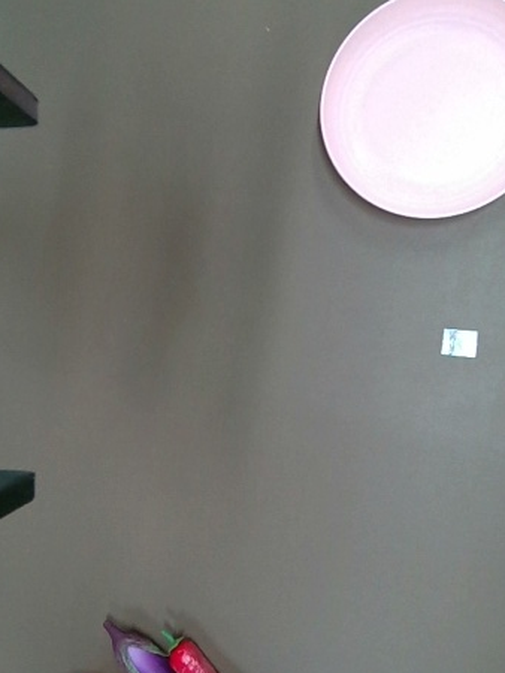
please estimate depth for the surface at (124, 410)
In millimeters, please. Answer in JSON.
{"answer_mm": 611}

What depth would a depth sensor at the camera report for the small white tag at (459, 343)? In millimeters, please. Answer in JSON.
{"answer_mm": 533}

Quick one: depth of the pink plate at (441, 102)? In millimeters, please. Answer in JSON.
{"answer_mm": 525}

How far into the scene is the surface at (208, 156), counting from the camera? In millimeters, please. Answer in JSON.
{"answer_mm": 579}

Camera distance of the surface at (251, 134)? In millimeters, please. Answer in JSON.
{"answer_mm": 568}

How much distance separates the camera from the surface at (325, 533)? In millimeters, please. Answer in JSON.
{"answer_mm": 569}

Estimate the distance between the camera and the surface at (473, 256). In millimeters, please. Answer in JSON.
{"answer_mm": 527}

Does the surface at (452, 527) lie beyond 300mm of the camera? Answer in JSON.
{"answer": true}

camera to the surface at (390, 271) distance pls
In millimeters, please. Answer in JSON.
{"answer_mm": 544}

